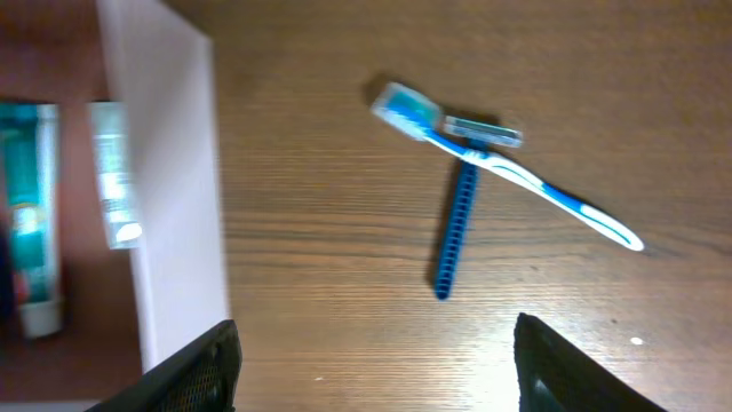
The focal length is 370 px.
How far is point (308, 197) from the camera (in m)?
0.244
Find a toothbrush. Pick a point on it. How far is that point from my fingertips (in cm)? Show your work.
Where the fingertips would meet: pixel (361, 341), depth ≈ 9.5 cm
Toothbrush: pixel (397, 113), depth ≈ 22.4 cm
Ahead = object depth - fingertip depth = 22.4 - 9.5 = 12.9 cm
Right of the fingertips ≈ 2.1 cm
Down from the fingertips ≈ -9.0 cm
Straight-line distance = √(ahead² + right² + down²) = √(12.9² + 2.1² + (-9.0)²) = 15.9 cm
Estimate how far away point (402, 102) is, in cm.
22.6
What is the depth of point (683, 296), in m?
0.248
